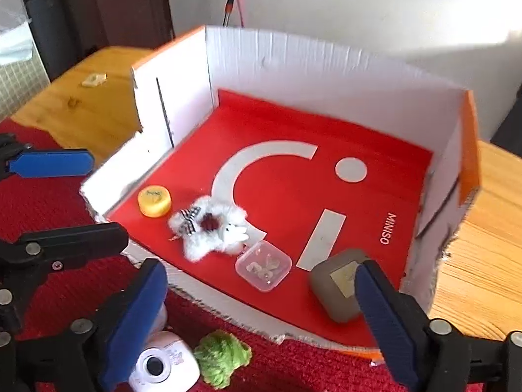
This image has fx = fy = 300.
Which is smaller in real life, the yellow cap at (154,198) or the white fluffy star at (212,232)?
The yellow cap
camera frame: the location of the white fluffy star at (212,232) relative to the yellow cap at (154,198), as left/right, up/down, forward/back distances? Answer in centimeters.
Right by 5.4 centimetres; down by 2.6 centimetres; back by 1.8 centimetres
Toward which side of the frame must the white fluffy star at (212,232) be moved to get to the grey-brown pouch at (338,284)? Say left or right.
Right
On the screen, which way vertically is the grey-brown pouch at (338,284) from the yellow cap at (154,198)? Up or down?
Down
